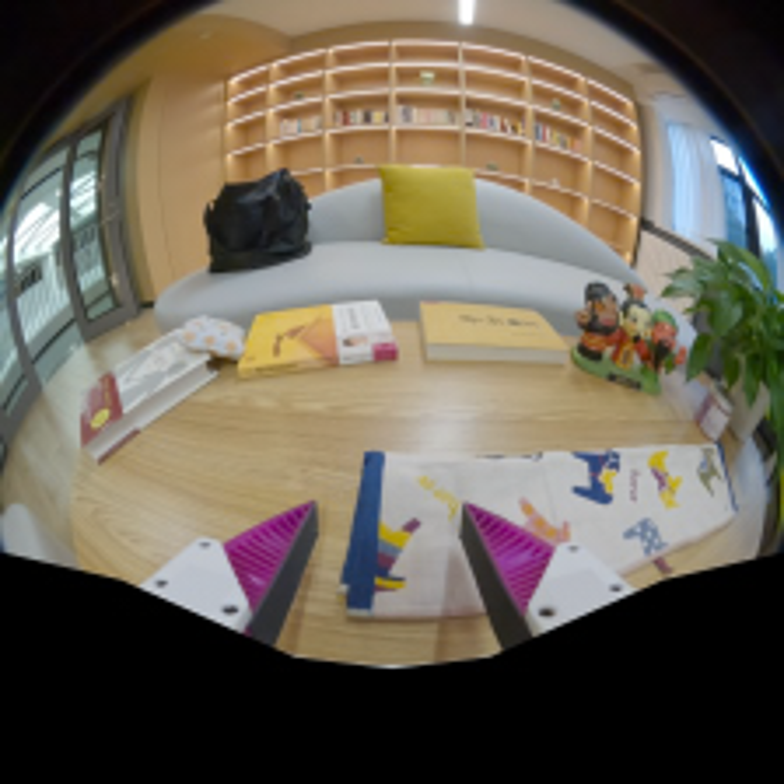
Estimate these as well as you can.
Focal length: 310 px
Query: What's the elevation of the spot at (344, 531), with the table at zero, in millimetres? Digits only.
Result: 0
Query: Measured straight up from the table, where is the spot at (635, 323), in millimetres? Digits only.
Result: 90
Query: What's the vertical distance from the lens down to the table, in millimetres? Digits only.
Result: 216
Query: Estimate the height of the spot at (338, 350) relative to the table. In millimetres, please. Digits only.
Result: 17
